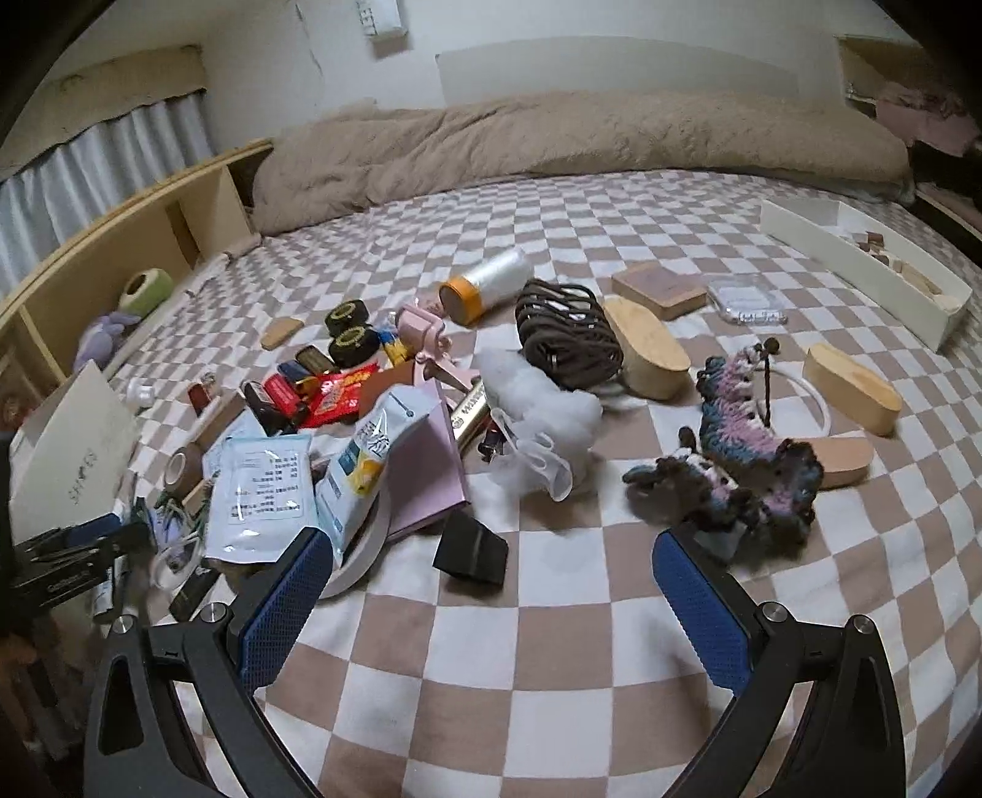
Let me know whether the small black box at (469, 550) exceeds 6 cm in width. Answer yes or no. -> No
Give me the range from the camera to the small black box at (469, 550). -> About 16 cm from the camera.
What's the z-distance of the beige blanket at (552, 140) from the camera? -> 67 cm.
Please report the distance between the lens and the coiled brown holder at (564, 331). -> 20 cm from the camera.
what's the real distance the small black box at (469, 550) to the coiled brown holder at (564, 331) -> They're about 12 cm apart.
